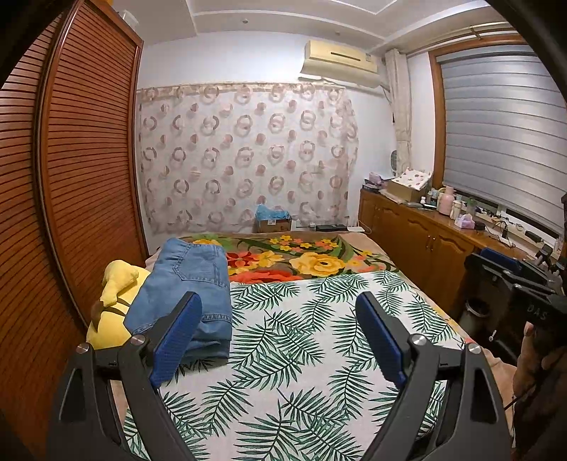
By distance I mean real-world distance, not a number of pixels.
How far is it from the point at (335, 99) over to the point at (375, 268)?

180 cm.

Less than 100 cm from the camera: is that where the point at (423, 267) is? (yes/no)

No.

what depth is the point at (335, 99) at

194 cm.

